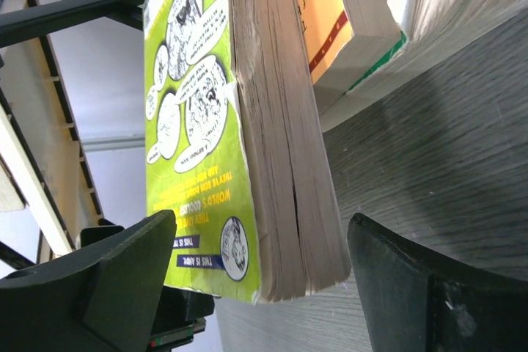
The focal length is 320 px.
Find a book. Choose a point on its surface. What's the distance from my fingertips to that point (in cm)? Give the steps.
Where the fingertips would meet: at (259, 218), depth ≈ 14.9 cm
Book: at (355, 37), depth ≈ 10.1 cm
Forward = object depth − fingertip depth = 10.1 − 14.9 = -4.8 cm
Right of the fingertips ≈ 3.2 cm
Down from the fingertips ≈ -6.4 cm
Straight-line distance = √(forward² + right² + down²) = √((-4.8)² + 3.2² + (-6.4)²) = 8.6 cm
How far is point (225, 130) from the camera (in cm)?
12.0
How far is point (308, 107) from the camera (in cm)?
11.8
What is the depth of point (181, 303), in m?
0.22
